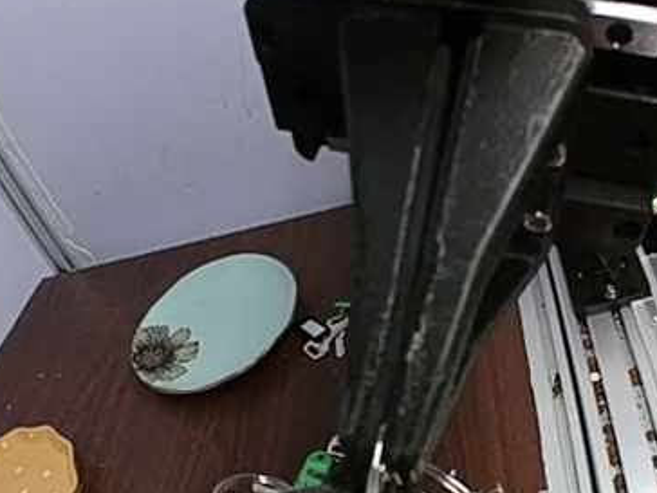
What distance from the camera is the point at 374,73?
10.3 centimetres

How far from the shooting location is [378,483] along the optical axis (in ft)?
0.28

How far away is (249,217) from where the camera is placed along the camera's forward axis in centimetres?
85.5

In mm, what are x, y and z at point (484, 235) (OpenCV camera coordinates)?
(24, -2, 90)

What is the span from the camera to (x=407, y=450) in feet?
0.28

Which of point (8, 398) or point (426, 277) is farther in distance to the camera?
point (8, 398)

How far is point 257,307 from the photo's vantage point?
635mm

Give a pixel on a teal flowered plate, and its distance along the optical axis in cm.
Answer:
(215, 322), 64.8 cm

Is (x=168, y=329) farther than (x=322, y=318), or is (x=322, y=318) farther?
(x=168, y=329)

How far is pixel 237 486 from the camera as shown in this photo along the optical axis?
0.48 metres

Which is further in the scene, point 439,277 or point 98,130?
point 98,130

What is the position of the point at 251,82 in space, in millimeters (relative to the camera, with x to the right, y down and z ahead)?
(-96, -201, 724)

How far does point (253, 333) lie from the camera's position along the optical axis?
60.8cm

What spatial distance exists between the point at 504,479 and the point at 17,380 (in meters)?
0.61

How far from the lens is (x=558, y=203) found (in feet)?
0.41

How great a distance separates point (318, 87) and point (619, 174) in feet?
0.24

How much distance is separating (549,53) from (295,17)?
0.05 meters

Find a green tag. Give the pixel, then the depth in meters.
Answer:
[307,468], 0.461 meters
